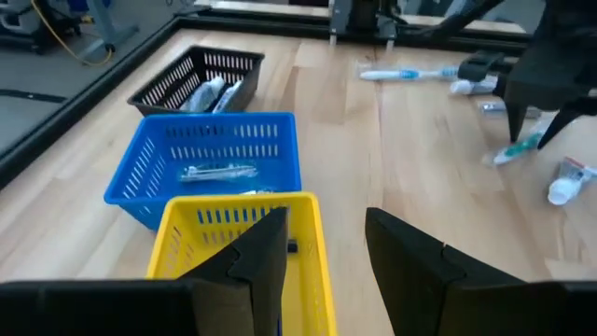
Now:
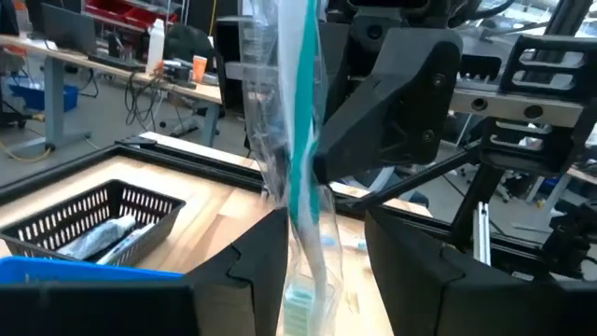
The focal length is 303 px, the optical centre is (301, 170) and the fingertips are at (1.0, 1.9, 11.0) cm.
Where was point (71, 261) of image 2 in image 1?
[194, 114]
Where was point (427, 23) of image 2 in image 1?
out of view
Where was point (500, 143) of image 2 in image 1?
out of view
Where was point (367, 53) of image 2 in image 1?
out of view
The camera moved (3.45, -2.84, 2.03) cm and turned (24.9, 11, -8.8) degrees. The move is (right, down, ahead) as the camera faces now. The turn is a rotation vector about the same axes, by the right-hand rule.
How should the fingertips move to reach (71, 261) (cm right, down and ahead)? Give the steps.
Match in image 1: (194, 114)
Lens distortion: too large to triangulate
Estimated depth ≈ 26.3 cm
Right of the camera ≈ -20.2 cm
Down from the camera ≈ 8.0 cm
From the fingertips = (right, down, depth) - fingertips = (-20.2, 8.0, 26.3) - (1.0, 1.9, 11.0) = (-21.2, 6.1, 15.3) cm
Between the fingers? no
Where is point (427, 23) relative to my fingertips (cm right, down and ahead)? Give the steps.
Match in image 1: out of view, so can't triangulate
Estimated depth ≈ 15.4 cm
Right of the camera ≈ 6.5 cm
Down from the camera ≈ -7.6 cm
From the fingertips = (right, down, depth) - fingertips = (6.5, -7.6, 15.4) - (1.0, 1.9, 11.0) = (5.5, -9.5, 4.4) cm
Between the fingers? no
